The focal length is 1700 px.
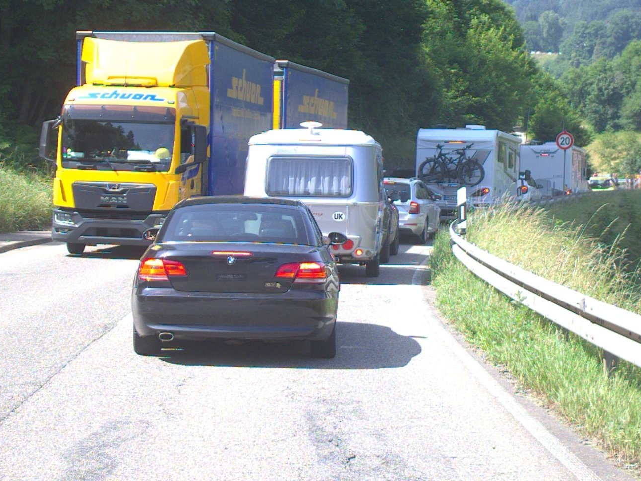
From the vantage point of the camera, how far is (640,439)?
9.41 metres

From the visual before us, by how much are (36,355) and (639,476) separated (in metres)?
6.62

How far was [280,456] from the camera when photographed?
9380 mm

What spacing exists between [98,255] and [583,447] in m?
20.1

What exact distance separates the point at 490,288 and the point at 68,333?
458 cm

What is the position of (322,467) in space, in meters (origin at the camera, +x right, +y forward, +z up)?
(0.01, 9.08, -1.20)

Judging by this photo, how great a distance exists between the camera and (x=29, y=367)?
1353 cm

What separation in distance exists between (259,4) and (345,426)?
4164 centimetres

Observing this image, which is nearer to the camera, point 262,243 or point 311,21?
point 262,243

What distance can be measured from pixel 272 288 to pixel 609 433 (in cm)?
405

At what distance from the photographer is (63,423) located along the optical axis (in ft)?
34.5

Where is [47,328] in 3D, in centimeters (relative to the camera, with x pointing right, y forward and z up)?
(-271, 1685, -87)

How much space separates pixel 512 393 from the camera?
1256cm

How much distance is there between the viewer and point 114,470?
29.0 feet

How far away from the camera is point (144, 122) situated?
96.6 ft

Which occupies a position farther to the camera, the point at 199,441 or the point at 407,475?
the point at 199,441

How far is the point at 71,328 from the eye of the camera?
16856mm

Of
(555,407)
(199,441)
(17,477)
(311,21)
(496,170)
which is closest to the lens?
(17,477)

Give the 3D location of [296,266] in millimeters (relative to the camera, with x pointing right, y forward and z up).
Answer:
(-198, 13717, -204)

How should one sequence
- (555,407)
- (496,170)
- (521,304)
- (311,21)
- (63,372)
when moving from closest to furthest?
1. (555,407)
2. (63,372)
3. (521,304)
4. (496,170)
5. (311,21)

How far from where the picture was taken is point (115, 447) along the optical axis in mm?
9598

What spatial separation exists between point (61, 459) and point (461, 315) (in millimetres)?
10010
